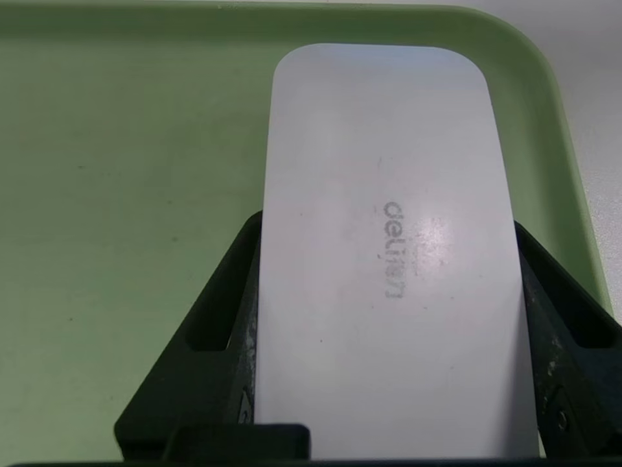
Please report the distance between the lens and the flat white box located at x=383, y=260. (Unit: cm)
approximately 9.9 cm
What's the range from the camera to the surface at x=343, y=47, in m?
approximately 0.126 m
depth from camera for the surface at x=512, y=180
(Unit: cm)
approximately 13.4 cm
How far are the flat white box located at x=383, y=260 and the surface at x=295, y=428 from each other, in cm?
approximately 4.7 cm
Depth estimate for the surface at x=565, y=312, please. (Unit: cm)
approximately 8.8 cm
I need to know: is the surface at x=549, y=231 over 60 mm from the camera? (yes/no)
yes
